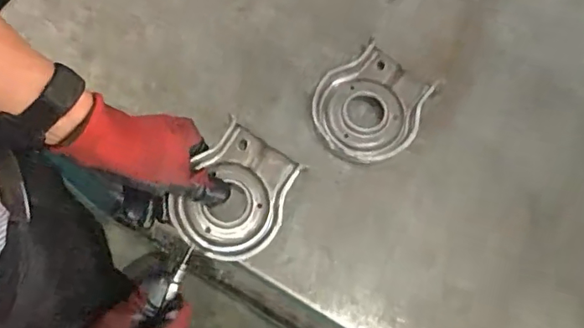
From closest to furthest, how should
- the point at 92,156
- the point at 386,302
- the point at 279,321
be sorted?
the point at 92,156
the point at 386,302
the point at 279,321

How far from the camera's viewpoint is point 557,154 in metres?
0.53

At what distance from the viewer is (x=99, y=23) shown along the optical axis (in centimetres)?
54.1

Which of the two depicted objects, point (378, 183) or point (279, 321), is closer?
point (378, 183)

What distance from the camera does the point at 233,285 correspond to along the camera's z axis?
105.8cm

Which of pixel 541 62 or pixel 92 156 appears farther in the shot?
pixel 541 62

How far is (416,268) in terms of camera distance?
19.37 inches

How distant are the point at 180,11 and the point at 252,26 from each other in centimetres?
8.4

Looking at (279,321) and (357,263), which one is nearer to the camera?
(357,263)

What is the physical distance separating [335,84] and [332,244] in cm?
16.3

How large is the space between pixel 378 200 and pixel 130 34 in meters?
0.32

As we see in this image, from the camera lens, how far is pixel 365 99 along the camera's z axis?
528 mm

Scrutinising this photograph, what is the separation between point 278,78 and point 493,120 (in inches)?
8.89

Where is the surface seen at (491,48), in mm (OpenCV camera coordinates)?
(213, -125, 558)

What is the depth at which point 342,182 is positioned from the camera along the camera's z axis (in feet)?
1.66

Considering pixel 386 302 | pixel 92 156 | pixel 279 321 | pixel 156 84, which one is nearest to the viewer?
pixel 92 156

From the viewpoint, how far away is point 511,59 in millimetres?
557

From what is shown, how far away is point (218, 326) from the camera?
113.6cm

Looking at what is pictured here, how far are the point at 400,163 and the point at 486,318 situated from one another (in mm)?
160

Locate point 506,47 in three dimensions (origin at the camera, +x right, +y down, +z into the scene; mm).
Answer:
(230, -126, 561)

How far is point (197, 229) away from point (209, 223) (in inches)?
0.47

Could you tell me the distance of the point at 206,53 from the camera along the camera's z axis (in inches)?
21.26

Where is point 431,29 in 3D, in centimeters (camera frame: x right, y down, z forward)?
(15.1, -14.7, 56.0)
